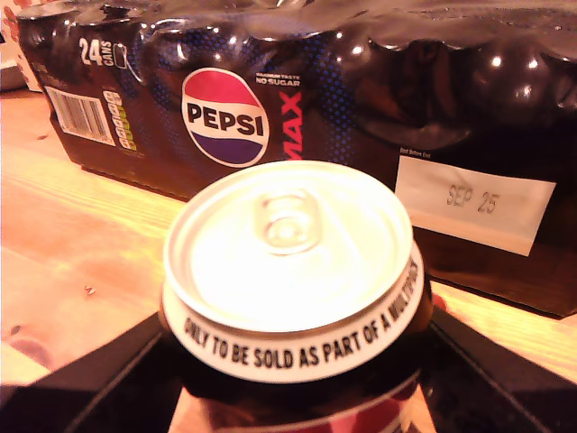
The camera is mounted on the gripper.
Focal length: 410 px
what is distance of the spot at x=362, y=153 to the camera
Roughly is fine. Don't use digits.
nineteen centimetres
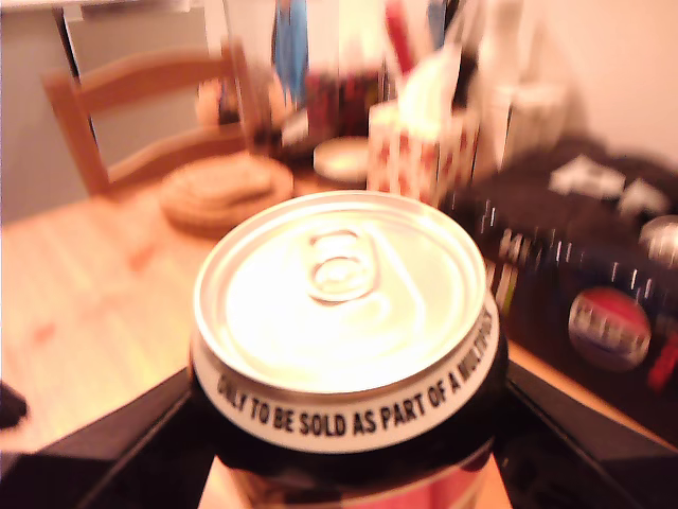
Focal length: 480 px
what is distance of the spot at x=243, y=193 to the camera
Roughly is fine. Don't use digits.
sixty-one centimetres
